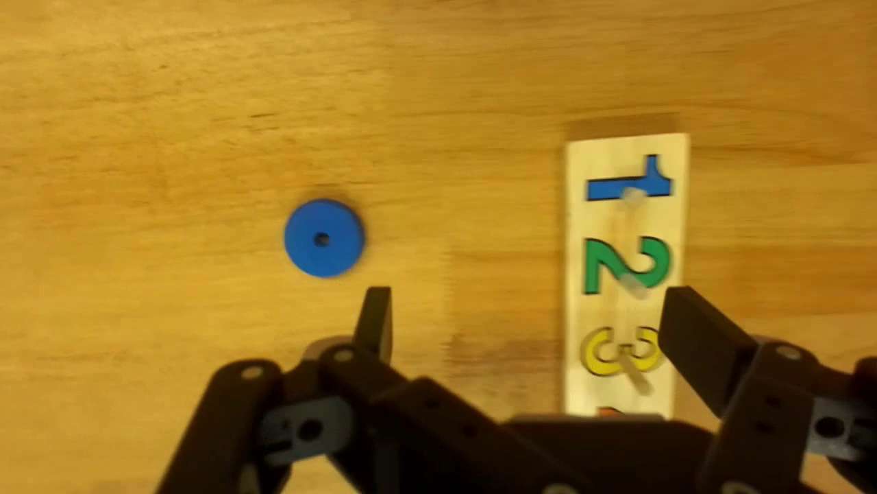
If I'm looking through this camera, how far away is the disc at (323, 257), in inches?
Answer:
10 in
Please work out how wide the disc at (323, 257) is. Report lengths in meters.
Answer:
0.04 m
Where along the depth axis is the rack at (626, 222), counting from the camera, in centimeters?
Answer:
24 cm
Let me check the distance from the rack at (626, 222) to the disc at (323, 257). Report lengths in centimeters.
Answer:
15 cm
